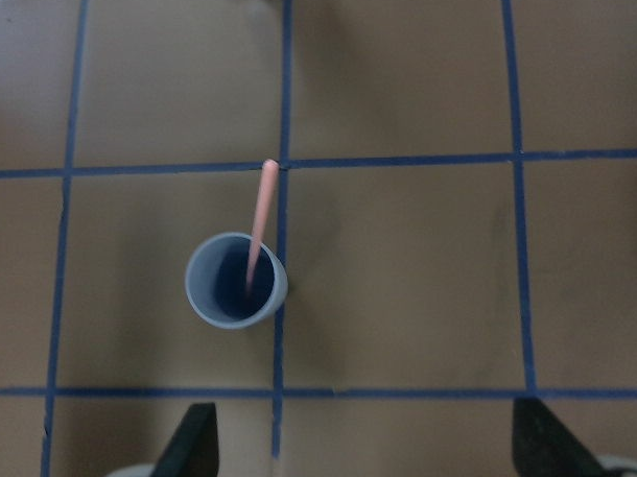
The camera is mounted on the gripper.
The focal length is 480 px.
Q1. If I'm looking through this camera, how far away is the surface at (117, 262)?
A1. That's 52.3 centimetres.

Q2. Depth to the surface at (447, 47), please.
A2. The camera is 51.4 centimetres from the surface at (447, 47).

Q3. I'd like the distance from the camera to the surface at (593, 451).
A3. Somewhere near 44.7 centimetres.

